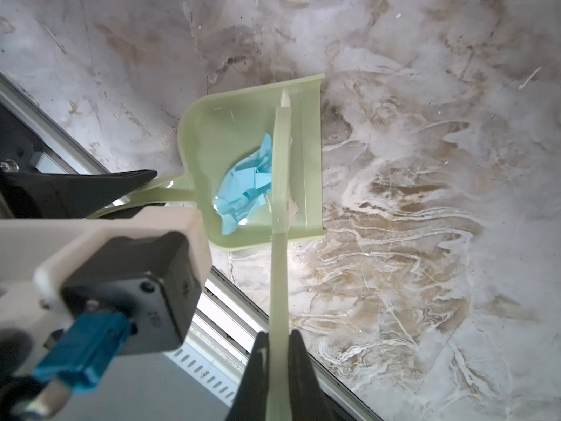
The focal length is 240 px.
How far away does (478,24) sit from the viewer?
175 millimetres

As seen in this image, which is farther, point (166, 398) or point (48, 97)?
point (166, 398)

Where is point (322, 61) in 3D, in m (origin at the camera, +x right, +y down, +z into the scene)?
(0.034, -0.113, 0.191)

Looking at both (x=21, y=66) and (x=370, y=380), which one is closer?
(x=21, y=66)

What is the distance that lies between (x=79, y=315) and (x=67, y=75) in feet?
0.791

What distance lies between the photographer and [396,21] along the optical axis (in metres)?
0.178

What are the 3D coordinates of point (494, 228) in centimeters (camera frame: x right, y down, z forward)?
(19.8, 1.5, 22.0)

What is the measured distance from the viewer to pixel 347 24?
0.181 metres

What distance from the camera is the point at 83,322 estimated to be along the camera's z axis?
6.7 cm

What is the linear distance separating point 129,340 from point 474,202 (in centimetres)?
26.8

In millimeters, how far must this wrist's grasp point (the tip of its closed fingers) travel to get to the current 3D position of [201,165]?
150

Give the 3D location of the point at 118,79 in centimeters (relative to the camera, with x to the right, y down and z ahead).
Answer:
(-14.5, -11.0, 20.9)

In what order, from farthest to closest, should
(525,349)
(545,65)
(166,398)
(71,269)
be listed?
(166,398) > (525,349) > (545,65) > (71,269)

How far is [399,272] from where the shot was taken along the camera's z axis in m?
0.243

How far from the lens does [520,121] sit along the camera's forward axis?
0.630 feet

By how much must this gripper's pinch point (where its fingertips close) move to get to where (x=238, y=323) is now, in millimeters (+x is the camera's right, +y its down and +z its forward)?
(-48, 78, 190)

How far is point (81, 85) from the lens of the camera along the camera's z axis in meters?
0.213

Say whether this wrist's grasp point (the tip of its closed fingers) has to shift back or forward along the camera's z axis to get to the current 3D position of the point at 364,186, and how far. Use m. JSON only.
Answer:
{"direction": "forward", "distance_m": 0.124}

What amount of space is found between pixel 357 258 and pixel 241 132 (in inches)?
6.31

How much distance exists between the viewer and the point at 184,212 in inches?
3.95

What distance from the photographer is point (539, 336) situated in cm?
25.1

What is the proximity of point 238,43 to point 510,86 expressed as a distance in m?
0.217

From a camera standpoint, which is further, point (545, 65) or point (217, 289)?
point (217, 289)

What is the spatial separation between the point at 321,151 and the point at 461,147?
0.118 m

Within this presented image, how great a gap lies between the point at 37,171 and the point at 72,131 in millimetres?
62

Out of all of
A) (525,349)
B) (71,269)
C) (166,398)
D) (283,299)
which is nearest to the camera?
(71,269)

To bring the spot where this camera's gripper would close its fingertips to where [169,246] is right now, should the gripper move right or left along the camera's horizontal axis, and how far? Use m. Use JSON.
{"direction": "left", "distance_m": 0.035}
